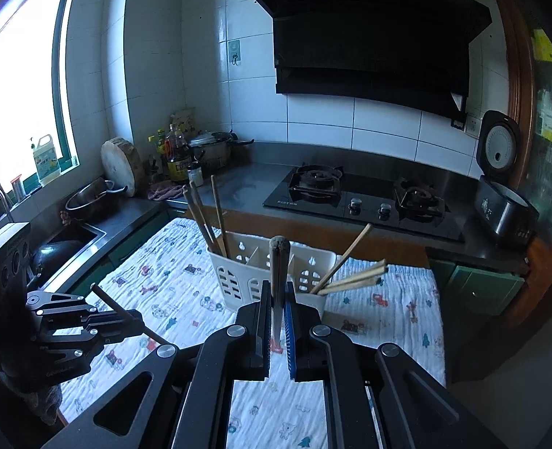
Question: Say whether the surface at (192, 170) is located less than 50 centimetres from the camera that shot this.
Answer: No.

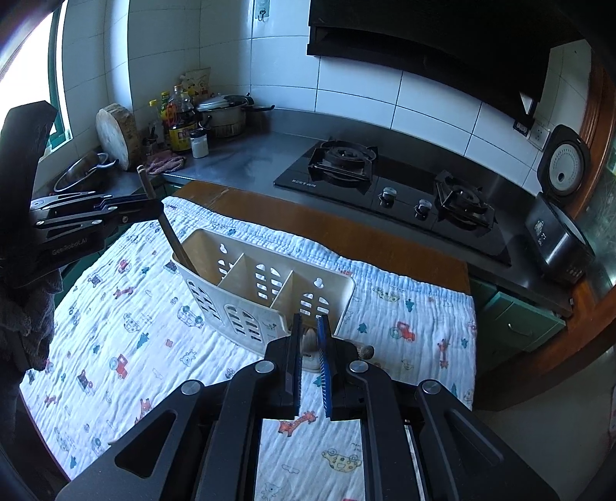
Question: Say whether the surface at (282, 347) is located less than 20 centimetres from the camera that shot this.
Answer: Yes.

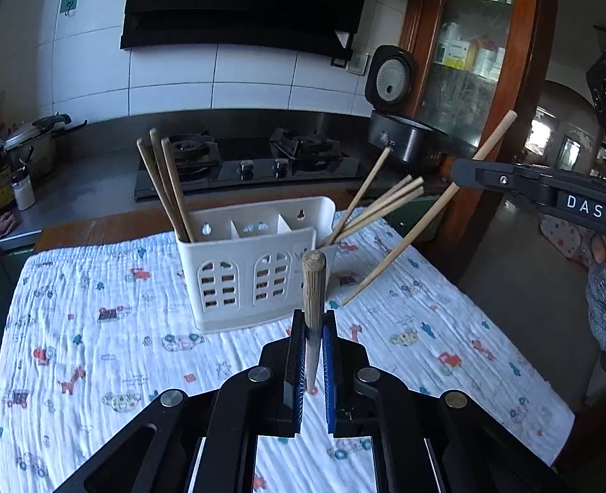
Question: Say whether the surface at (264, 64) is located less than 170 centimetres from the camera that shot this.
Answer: Yes.

